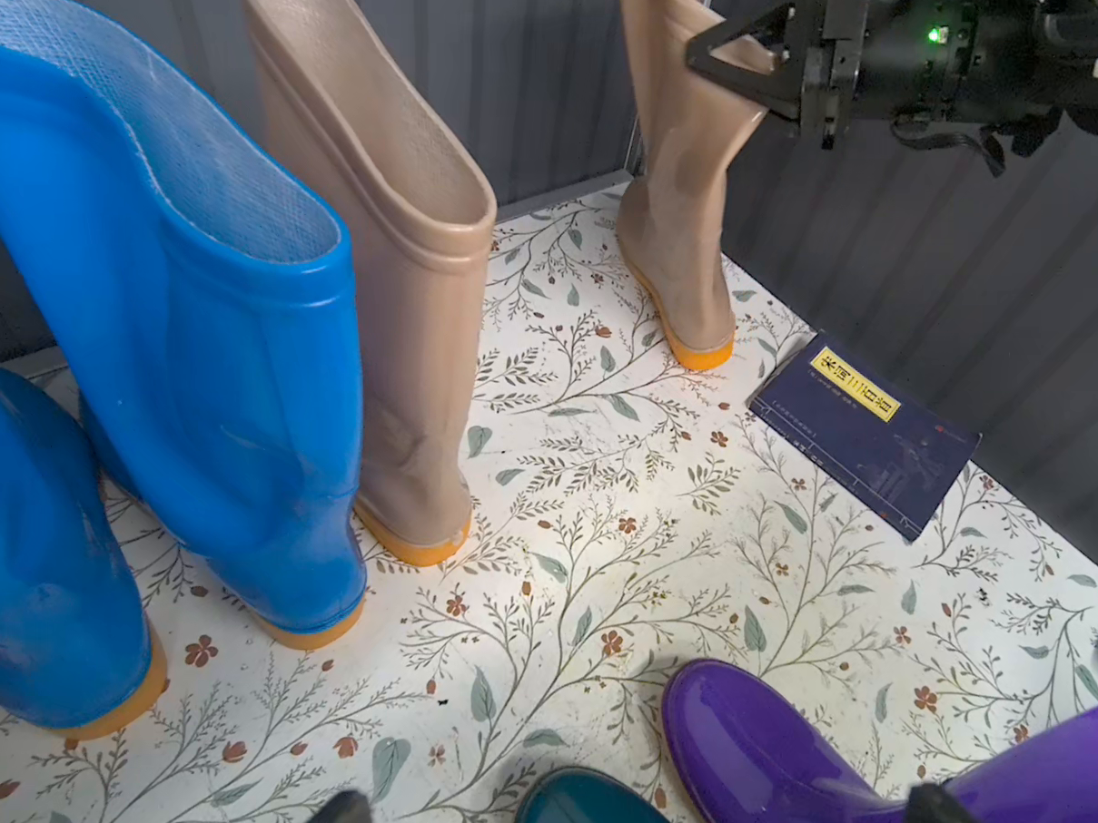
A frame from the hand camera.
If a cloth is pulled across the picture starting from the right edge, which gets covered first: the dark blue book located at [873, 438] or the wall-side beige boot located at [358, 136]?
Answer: the dark blue book
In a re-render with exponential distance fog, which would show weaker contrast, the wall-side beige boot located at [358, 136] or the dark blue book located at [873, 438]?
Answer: the dark blue book
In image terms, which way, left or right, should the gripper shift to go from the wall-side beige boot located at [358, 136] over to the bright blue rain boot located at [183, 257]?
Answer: left
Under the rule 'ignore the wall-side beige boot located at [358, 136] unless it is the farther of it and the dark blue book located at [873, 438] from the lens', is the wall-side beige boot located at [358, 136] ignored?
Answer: yes
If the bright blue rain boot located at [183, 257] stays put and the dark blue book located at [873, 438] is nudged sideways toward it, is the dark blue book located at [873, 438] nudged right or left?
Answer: left
